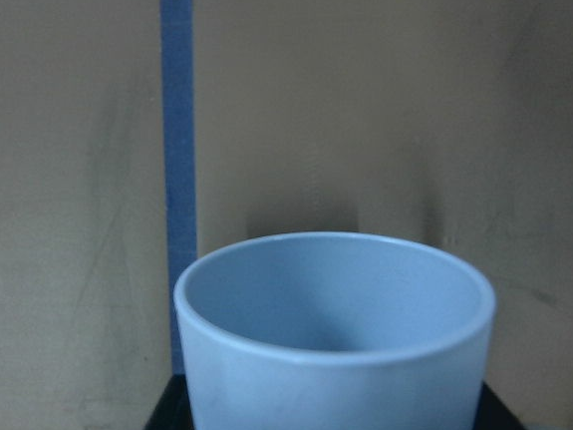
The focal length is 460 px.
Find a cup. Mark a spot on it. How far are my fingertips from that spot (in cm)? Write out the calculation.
Where the fingertips would meet: pixel (320, 387), depth ~ 16.0 cm
Cup: pixel (334, 343), depth ~ 16.2 cm
Ahead = object depth - fingertip depth = 16.2 - 16.0 = 0.2 cm
Right of the fingertips ~ 0.5 cm
Down from the fingertips ~ -1.5 cm
Straight-line distance = sqrt(ahead**2 + right**2 + down**2) = sqrt(0.2**2 + 0.5**2 + (-1.5)**2) = 1.6 cm
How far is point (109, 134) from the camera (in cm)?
15.3
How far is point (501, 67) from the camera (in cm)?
15.7
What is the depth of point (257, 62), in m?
0.153
